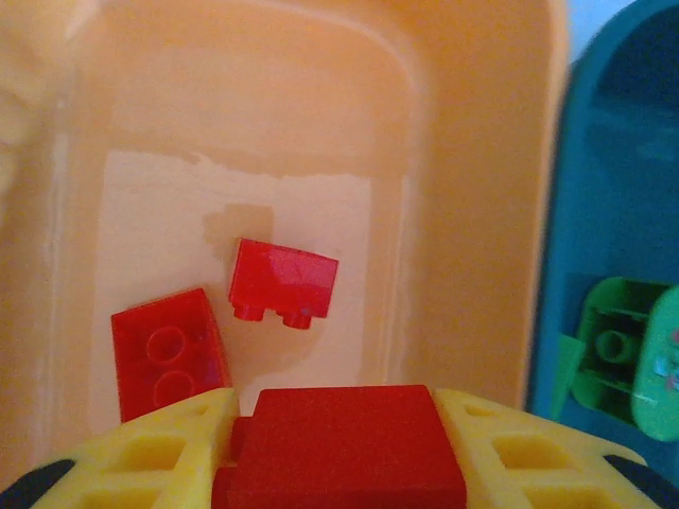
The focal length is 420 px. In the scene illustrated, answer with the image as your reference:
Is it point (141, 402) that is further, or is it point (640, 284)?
point (640, 284)

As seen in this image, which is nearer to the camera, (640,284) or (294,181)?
(294,181)

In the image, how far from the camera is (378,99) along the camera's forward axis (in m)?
0.163

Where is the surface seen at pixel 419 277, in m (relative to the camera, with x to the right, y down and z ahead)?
(0.034, 0.009, 0.166)

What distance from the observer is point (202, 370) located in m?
0.134

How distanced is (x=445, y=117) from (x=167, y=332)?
0.127 metres

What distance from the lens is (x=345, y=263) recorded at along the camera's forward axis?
0.165 metres

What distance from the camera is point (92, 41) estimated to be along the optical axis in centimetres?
13.9

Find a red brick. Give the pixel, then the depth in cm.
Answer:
(350, 439), 7.3 cm

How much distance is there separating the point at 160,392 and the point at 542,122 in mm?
136

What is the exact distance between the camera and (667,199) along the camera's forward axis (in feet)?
0.651

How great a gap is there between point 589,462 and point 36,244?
15.9cm

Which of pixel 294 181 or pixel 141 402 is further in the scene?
pixel 294 181

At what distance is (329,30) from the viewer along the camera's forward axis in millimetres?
158

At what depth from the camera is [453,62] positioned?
0.149 metres

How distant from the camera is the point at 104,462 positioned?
0.210ft

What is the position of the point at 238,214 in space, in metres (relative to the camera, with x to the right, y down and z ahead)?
(-0.035, -0.015, 0.155)

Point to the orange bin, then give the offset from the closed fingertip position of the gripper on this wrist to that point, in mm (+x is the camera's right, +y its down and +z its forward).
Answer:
[477,212], offset (47, -49, 45)

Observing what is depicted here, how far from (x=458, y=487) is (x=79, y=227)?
0.140 m
